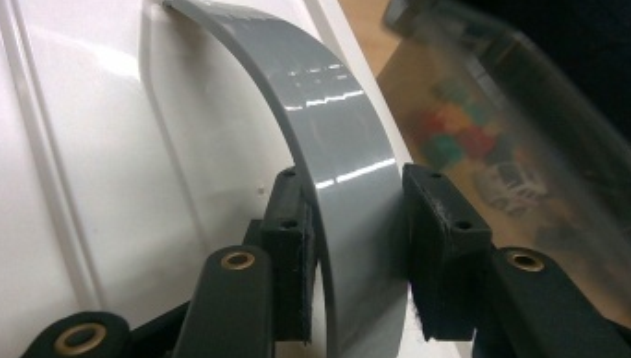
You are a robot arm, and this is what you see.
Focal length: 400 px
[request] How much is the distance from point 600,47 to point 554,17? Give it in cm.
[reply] About 15.2 centimetres
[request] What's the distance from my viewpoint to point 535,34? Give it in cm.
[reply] About 119.6 centimetres
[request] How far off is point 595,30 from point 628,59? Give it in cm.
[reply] About 12.0 centimetres
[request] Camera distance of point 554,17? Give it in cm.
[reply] About 115.9 centimetres
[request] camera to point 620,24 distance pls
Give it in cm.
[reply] About 107.2 centimetres
